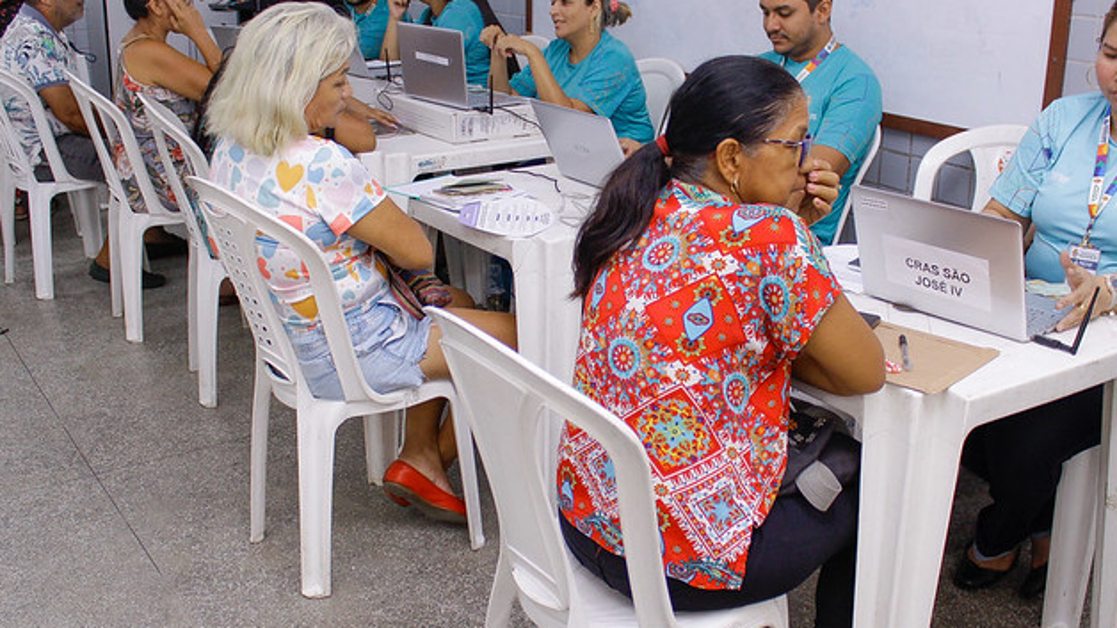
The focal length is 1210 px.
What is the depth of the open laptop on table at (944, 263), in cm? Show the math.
Opposite edges: (857, 256), (1062, 315)
Physical size ≈ 33.9 cm
Apparent size = √((1062 − 857)² + (315 − 256)²) = 213 px
Depth = focal length × physical size ÷ apparent size = 1210 × 33.9 ÷ 213 = 192.6 cm
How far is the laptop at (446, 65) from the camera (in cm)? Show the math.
Opposite edges: (401, 65), (489, 65)
Physical size ≈ 25.2 cm
Apparent size = 489 − 401 = 88 px
Depth = focal length × physical size ÷ apparent size = 1210 × 25.2 ÷ 88 = 346.5 cm
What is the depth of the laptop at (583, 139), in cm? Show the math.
Opposite edges: (531, 100), (600, 188)
Physical size ≈ 25.6 cm
Apparent size = √((600 − 531)² + (188 − 100)²) = 112 px
Depth = focal length × physical size ÷ apparent size = 1210 × 25.6 ÷ 112 = 276.6 cm
